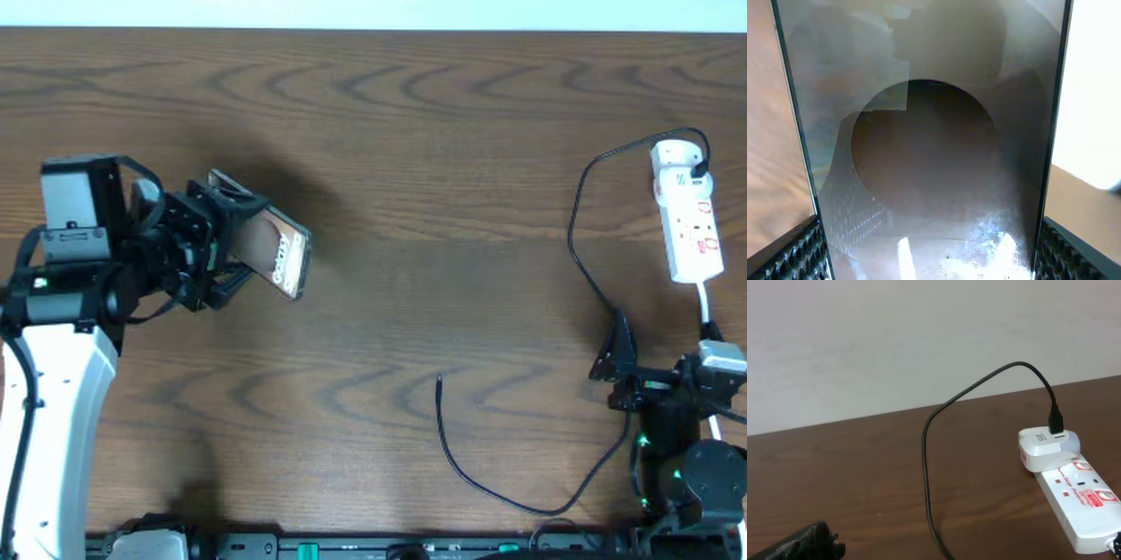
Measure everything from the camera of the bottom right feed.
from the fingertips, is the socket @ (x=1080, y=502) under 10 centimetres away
no

